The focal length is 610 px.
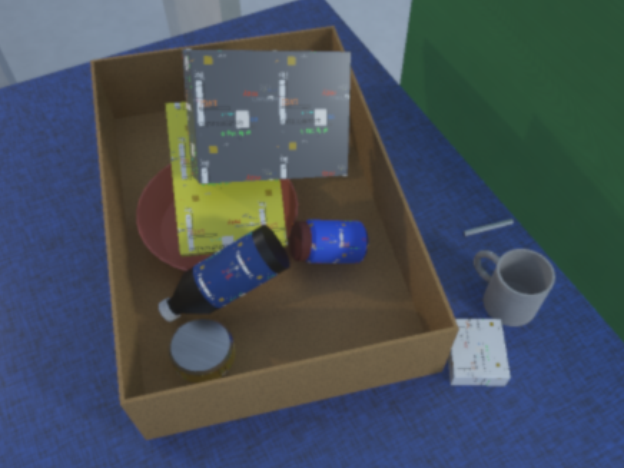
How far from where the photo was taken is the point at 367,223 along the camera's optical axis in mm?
973

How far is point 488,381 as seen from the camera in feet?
2.608

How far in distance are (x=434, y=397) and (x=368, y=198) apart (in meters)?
0.352

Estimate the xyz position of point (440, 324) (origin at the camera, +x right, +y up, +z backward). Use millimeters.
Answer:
(165, -116, -778)

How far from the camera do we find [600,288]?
1.223 meters

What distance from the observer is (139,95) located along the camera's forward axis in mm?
1093

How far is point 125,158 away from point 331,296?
0.437 meters

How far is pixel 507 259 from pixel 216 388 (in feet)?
1.440

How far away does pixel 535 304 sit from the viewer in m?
0.818

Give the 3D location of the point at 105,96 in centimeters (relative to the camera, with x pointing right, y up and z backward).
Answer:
(-34.2, 22.4, -106.7)

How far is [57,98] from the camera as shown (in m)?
1.156

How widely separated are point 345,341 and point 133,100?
572 millimetres

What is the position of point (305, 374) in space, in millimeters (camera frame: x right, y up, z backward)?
(-8, -168, -721)

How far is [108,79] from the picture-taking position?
3.464 feet

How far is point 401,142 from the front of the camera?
42.78 inches

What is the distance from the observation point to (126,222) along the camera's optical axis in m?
0.977
